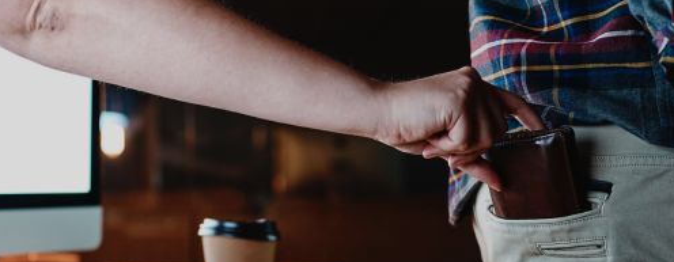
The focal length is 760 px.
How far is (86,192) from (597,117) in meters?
0.77

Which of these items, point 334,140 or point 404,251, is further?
point 334,140

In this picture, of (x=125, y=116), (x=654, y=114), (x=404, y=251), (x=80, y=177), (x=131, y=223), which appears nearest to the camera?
(x=654, y=114)

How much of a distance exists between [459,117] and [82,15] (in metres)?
0.29

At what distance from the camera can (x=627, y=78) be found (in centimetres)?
66

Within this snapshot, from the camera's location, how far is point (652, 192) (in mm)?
647

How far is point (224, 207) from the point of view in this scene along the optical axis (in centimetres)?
463

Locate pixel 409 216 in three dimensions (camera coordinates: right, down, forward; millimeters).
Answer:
(505, 594, 5235)

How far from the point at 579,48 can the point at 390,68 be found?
18.9 ft

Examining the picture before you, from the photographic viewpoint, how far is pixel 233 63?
0.52 meters

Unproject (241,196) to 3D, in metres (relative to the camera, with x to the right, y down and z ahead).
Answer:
(-0.69, 0.47, 5.51)

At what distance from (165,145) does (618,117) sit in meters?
5.36

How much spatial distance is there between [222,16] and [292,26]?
5947 millimetres

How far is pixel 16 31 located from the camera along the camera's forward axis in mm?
533

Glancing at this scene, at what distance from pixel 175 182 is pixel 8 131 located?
190 inches

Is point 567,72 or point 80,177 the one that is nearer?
point 567,72

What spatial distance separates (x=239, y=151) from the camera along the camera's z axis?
5939 millimetres

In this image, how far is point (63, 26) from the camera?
20.8 inches

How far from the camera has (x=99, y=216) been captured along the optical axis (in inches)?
45.6

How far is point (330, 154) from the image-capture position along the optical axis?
6116 mm

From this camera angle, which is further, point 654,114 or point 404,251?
point 404,251

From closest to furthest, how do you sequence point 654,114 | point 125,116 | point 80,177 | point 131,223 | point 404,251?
point 654,114 < point 80,177 < point 131,223 < point 404,251 < point 125,116

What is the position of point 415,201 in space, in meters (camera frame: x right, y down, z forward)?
(0.59, 0.53, 5.69)
